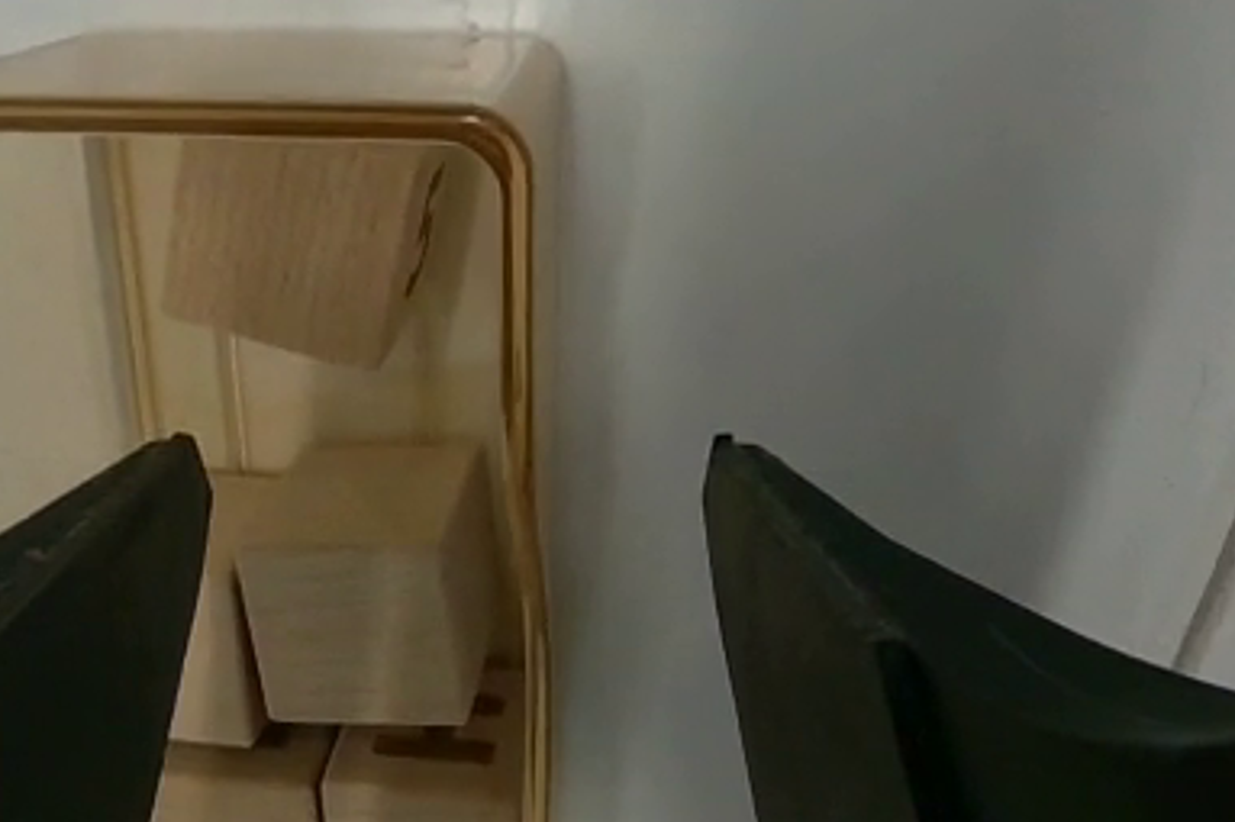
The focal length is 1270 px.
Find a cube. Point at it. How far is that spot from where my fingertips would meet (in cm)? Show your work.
Where the fingertips would meet: pixel (448, 471), depth ≈ 14.9 cm
Cube: pixel (369, 578), depth ≈ 17.1 cm
Ahead = object depth - fingertip depth = 17.1 - 14.9 = 2.2 cm
Right of the fingertips ≈ -1.2 cm
Down from the fingertips ≈ 1.7 cm
Distance = √(ahead² + right² + down²) = √(2.2² + (-1.2)² + 1.7²) = 3.0 cm
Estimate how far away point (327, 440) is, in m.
0.201
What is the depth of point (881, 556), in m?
0.104
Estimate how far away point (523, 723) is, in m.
0.194
